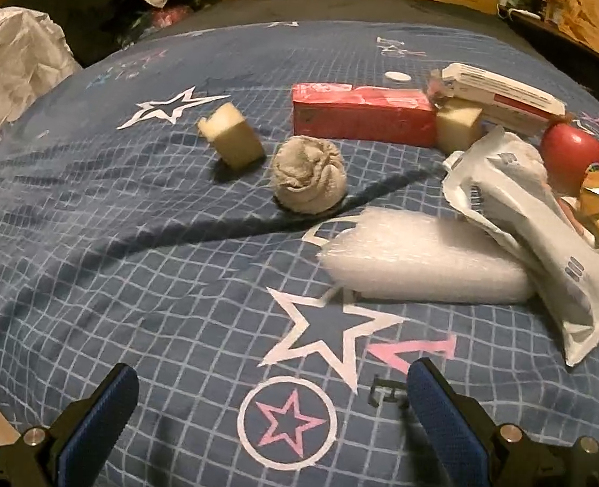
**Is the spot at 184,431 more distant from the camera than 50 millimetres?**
yes

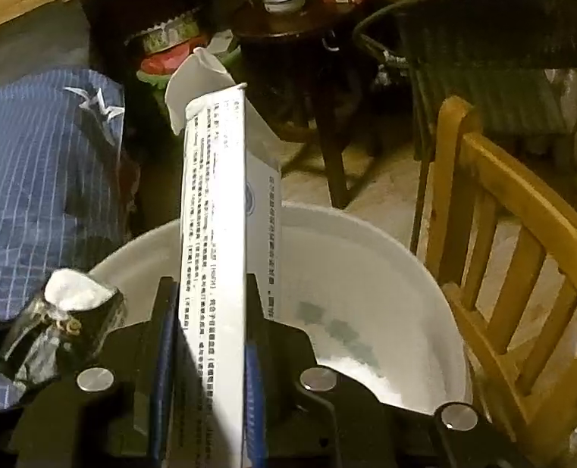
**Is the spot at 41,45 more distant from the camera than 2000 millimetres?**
no

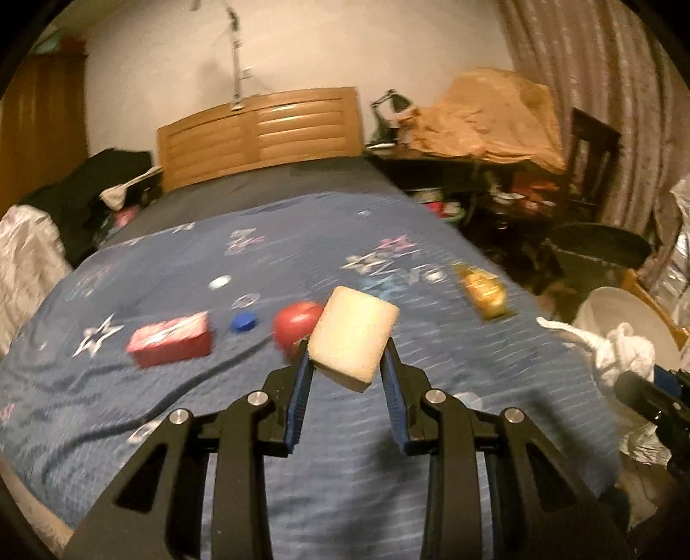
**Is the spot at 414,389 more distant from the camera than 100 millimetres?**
no

